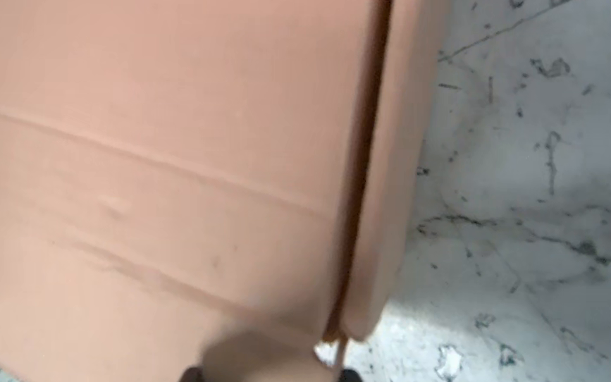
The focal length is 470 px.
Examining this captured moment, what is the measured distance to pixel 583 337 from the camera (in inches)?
4.72

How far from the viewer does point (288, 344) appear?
3.48 inches

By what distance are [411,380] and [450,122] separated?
6.8cm

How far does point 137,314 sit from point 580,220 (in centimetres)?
10.0

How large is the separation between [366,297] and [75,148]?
0.215ft

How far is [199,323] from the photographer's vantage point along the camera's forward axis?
0.306 feet

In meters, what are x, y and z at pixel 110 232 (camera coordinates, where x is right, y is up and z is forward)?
(-0.041, -0.008, 0.097)

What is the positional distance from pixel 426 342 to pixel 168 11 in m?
0.103

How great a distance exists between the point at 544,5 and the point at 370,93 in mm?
57

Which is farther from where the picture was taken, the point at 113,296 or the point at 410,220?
the point at 410,220

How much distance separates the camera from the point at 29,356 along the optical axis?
0.368ft

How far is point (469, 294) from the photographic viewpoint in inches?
5.06

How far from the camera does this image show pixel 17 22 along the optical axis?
9.8 cm

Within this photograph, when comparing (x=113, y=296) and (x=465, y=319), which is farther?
(x=465, y=319)

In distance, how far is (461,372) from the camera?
0.438 feet

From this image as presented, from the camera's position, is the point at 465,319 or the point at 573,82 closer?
the point at 573,82

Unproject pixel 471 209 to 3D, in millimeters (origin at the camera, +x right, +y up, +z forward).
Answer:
(41, -4, 123)

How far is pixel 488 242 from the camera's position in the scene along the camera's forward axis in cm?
12.4

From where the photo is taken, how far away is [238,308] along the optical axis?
0.090m

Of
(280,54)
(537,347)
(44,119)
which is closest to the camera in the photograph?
(280,54)

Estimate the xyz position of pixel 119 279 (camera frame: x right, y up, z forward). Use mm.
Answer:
(-39, -17, 98)

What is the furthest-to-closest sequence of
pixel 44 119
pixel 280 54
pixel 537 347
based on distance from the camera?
pixel 537 347, pixel 44 119, pixel 280 54

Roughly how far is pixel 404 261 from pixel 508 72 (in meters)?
0.052
